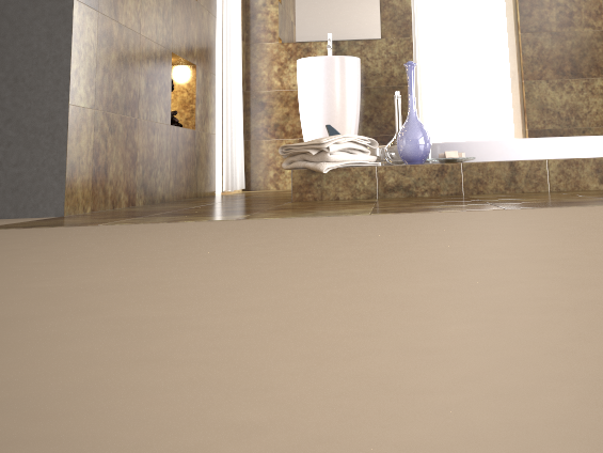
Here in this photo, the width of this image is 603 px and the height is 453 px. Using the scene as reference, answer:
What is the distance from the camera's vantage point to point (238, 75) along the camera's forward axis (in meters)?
6.31

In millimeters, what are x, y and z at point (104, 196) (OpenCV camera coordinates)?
(-723, -120, 3590)

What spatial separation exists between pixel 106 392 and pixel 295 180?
126 inches

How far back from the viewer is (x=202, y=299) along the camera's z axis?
88cm

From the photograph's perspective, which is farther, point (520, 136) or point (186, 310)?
point (520, 136)

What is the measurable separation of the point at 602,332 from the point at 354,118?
19.7 feet

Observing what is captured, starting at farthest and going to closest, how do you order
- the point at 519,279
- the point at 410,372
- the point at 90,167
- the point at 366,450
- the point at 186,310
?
the point at 90,167 → the point at 519,279 → the point at 186,310 → the point at 410,372 → the point at 366,450

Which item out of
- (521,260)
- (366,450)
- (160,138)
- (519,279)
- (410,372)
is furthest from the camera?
(160,138)

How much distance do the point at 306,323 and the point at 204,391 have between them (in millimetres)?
209

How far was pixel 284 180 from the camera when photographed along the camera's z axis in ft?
22.8

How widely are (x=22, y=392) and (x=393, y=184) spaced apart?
3.20 meters

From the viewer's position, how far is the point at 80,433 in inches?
17.6

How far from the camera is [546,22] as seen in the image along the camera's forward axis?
6.70m

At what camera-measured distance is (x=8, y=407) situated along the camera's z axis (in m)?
0.50

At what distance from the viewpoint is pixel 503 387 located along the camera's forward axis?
0.48 metres

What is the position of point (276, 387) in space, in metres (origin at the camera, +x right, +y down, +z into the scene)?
(-0.01, 0.08, 0.51)

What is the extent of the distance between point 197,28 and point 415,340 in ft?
15.6

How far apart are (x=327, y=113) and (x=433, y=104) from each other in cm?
87

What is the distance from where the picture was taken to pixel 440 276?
97cm

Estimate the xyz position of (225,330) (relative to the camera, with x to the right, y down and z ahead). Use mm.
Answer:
(-52, 68, 702)

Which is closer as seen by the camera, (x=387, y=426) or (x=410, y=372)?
(x=387, y=426)

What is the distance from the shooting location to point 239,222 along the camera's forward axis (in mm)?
2266

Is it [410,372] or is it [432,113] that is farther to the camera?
[432,113]
